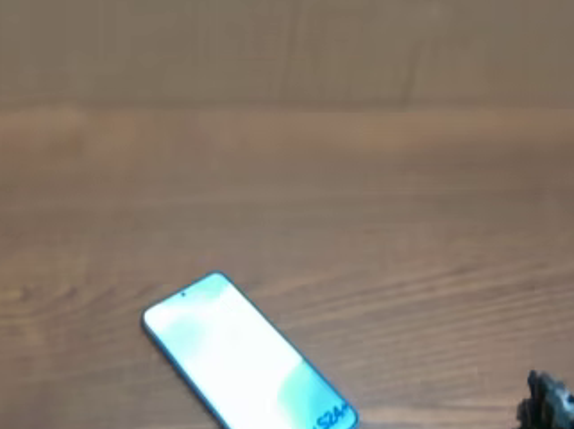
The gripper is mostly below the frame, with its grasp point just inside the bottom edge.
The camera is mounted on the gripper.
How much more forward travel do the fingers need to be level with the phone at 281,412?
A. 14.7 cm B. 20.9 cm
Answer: B. 20.9 cm
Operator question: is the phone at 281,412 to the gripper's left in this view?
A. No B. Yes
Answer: A. No
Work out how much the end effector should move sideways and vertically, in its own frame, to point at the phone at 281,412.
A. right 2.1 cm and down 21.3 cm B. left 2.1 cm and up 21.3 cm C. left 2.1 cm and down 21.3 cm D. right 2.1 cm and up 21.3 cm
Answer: A. right 2.1 cm and down 21.3 cm
